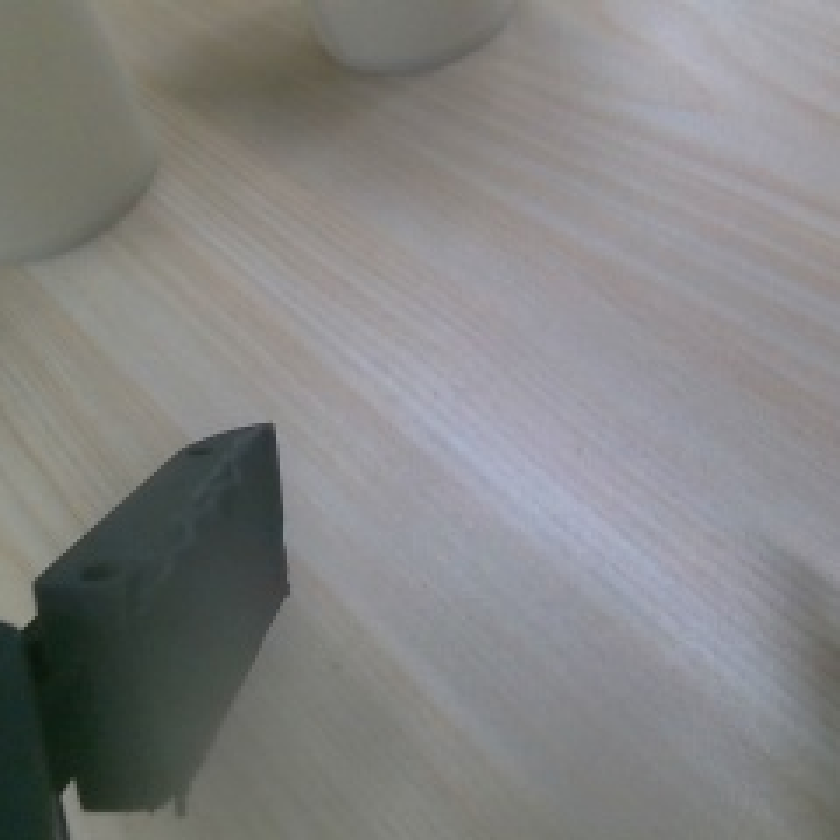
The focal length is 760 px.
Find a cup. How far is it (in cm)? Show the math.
Location: (386, 36)
Opposite edges: (320, 36), (491, 36)
Size in pixels = 491 - 320 = 171 px
True size ~ 4.3 cm
Depth = focal length * true size / size in pixels = 760 * 4.3 / 171 = 19.1 cm
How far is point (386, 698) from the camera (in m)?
0.117
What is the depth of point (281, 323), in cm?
15.7
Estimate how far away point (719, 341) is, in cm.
14.4
